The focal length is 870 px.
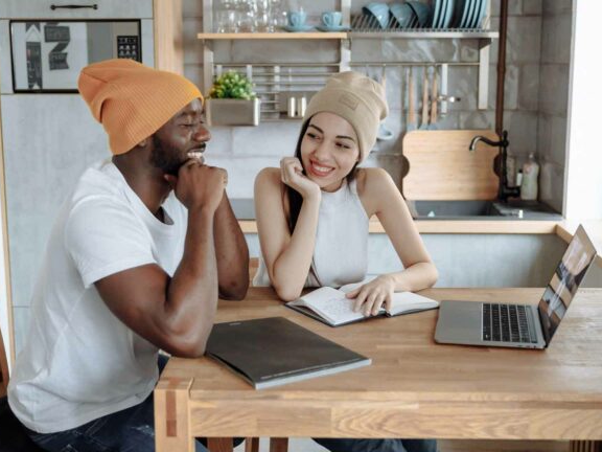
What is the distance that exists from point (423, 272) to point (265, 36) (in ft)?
5.67

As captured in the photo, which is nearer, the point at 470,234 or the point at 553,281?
the point at 553,281

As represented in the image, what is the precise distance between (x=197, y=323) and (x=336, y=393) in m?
0.31

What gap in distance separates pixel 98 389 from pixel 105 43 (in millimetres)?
2105

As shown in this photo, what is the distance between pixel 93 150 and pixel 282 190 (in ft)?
4.70

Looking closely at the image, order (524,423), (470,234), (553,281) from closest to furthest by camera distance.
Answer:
(524,423) → (553,281) → (470,234)

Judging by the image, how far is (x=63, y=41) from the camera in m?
3.55

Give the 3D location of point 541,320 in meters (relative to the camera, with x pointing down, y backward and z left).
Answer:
(0.20, -1.86, -0.51)

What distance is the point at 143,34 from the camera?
3516 mm

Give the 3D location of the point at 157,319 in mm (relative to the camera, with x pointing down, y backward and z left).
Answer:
(175, -1623, 269)

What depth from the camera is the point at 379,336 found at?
1795mm

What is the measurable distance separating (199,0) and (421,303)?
238cm

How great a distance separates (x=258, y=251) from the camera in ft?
11.4

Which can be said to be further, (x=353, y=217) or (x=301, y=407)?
(x=353, y=217)

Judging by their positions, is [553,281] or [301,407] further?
[553,281]

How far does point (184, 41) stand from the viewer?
156 inches

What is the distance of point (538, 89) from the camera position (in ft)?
12.9

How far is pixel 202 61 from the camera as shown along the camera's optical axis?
398 centimetres

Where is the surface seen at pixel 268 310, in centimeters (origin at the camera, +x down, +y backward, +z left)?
(20, -202, 8)

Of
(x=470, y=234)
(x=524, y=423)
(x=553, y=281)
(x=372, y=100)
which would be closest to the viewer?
(x=524, y=423)

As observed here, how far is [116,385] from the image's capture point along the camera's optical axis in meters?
1.79

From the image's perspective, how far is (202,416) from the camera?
4.92 feet

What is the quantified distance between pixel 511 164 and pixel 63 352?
8.85 ft
